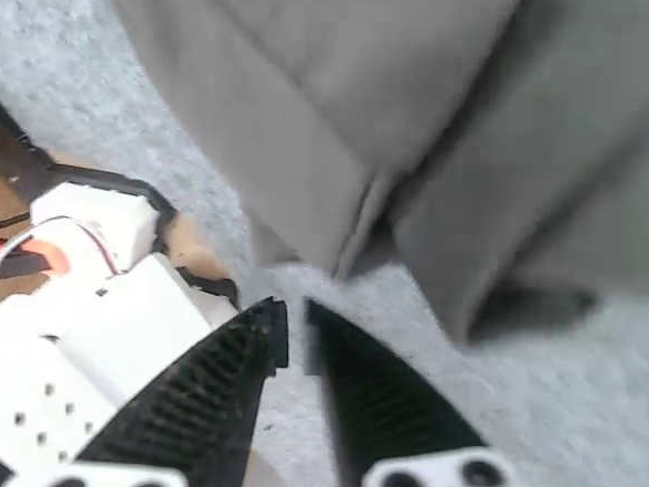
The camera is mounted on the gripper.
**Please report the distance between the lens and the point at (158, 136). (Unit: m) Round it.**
It's 0.18 metres away.

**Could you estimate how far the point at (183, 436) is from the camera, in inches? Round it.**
I'd say 3 inches.

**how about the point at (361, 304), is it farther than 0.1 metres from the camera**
Yes.

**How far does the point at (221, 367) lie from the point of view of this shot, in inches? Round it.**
4 inches, roughly.

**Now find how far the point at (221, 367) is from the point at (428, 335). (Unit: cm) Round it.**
Roughly 10 centimetres in a straight line.

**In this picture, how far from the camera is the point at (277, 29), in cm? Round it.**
Around 13 centimetres.

